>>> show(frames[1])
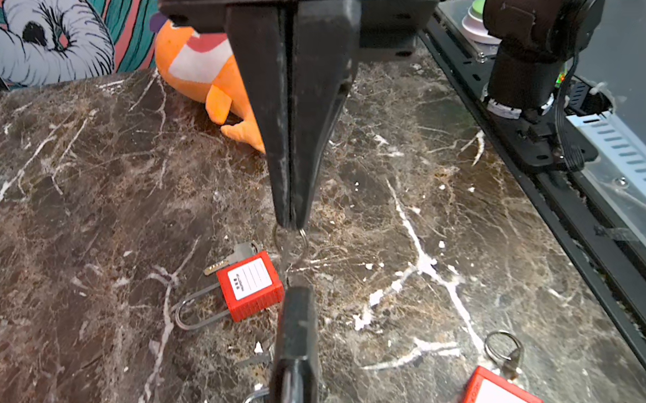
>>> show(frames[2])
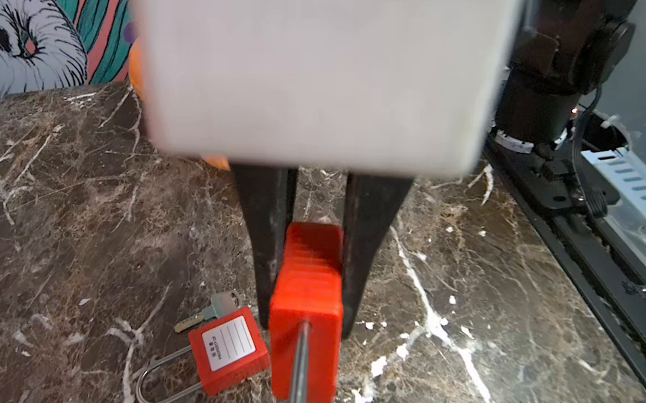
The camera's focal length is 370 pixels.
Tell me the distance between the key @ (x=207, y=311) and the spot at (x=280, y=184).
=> 8.2 in
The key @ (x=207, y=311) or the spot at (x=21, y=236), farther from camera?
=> the spot at (x=21, y=236)
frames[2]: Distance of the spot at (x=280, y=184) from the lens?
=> 4.2 in
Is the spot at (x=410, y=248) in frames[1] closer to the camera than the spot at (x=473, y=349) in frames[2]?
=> no
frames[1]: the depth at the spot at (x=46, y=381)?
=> 10.4 in
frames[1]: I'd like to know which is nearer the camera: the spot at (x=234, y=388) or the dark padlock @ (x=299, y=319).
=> the dark padlock @ (x=299, y=319)
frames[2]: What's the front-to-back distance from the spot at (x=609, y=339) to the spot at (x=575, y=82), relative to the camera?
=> 2.4 in
